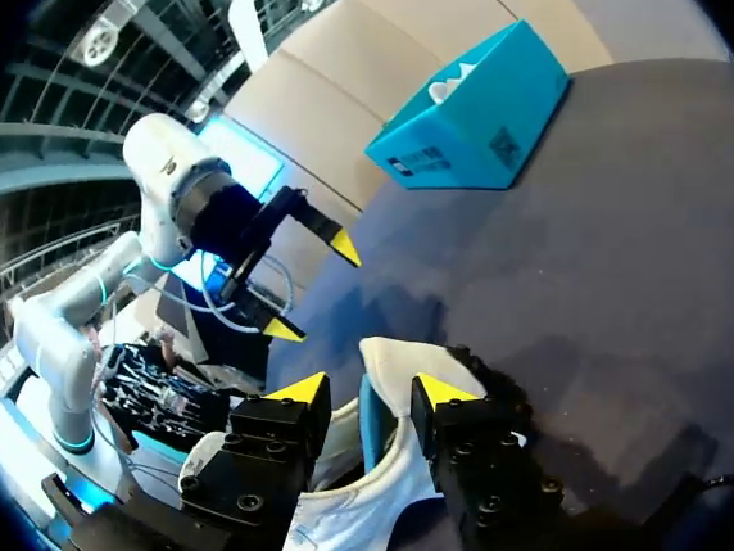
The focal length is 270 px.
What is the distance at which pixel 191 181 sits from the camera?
0.755 ft

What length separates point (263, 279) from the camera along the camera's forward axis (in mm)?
2105

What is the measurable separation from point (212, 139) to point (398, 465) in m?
1.948

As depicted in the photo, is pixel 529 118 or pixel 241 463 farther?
pixel 529 118

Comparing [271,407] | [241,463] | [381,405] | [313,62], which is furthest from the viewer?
[313,62]

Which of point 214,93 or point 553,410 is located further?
point 214,93

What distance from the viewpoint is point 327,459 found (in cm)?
18.7

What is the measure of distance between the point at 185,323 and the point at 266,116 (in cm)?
194.1

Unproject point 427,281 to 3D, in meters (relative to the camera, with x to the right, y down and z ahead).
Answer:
(0.080, 0.008, 0.350)

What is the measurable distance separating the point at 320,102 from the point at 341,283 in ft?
5.430

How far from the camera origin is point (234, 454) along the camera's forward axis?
63 millimetres

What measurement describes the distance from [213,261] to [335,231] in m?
1.712

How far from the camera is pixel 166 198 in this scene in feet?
0.728

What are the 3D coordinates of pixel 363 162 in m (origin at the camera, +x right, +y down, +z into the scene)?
(-0.026, -0.836, 1.881)

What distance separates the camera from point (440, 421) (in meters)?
0.073

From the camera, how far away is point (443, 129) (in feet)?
0.940

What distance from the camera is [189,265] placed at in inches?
61.37

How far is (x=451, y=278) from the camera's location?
1.028ft

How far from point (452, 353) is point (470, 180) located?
1.002 feet

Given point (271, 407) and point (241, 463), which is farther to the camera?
point (271, 407)

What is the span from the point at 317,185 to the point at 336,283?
1421mm

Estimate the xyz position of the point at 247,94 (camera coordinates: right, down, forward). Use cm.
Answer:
(-88.7, -132.5, 151.2)

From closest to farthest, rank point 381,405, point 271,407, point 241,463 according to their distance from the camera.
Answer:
point 241,463 < point 271,407 < point 381,405
